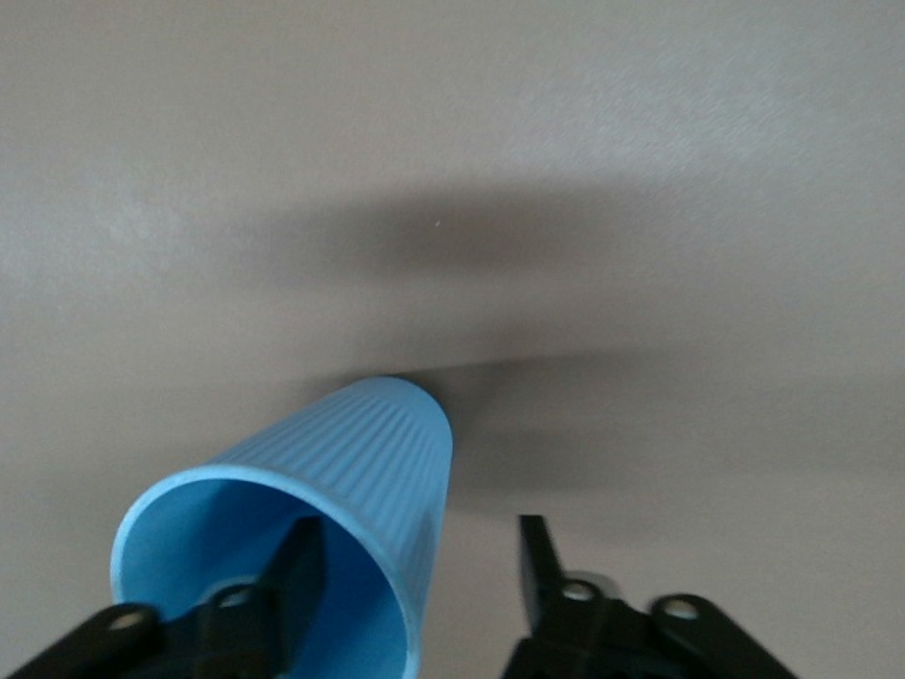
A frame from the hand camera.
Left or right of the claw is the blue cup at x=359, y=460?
left
